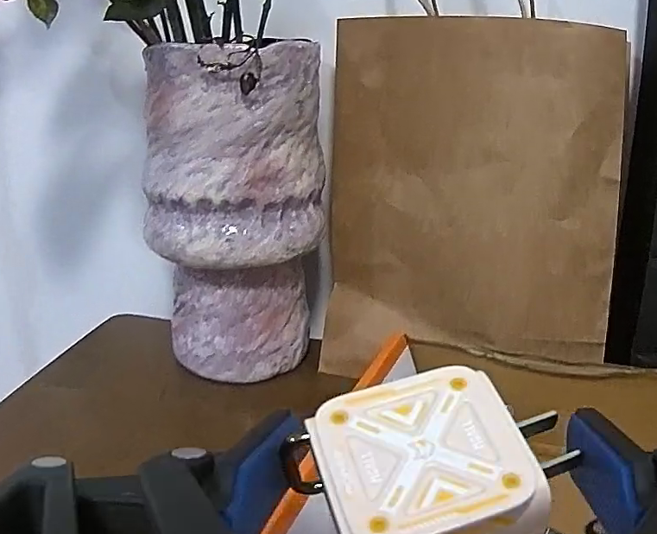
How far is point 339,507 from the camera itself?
11.3 centimetres

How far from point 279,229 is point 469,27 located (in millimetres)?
186

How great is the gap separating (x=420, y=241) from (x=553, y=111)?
0.129 meters

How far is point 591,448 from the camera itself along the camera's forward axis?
0.387ft

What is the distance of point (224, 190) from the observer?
16.05 inches

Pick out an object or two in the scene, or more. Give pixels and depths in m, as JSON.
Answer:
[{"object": "white-and-yellow plug cube", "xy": [431, 483], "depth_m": 0.113}, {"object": "desk", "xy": [34, 429], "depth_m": 0.404}]

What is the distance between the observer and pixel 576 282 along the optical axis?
1.350 ft

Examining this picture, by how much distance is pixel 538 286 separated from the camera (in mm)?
418

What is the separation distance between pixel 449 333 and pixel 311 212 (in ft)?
0.423

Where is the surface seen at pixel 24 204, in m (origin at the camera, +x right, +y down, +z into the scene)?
(-0.323, -0.064, 0.624)

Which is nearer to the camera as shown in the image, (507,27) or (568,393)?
(568,393)

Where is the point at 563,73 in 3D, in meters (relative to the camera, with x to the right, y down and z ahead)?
(0.151, -0.128, 0.389)

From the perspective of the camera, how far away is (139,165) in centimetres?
56.8

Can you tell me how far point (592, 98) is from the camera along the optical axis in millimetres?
389

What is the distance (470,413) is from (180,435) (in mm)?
318

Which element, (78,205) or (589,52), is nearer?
(589,52)

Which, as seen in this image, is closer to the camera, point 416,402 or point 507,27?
point 416,402

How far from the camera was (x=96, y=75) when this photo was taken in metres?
0.556
